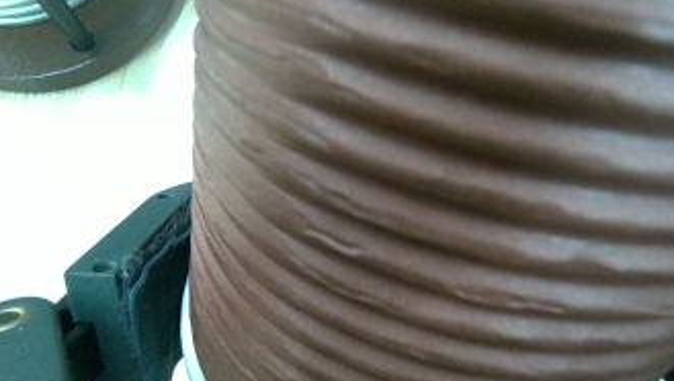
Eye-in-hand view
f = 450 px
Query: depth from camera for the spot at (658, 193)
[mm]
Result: I'd estimate 39 millimetres.
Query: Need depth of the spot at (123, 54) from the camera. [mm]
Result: 167 millimetres, roughly.
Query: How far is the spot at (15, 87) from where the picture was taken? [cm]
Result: Maybe 16.0 centimetres.
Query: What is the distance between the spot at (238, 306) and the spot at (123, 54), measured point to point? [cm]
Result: They're about 14.5 centimetres apart.
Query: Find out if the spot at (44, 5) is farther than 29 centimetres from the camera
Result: Nope.
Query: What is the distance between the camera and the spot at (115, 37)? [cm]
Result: It's roughly 16.2 centimetres from the lens.
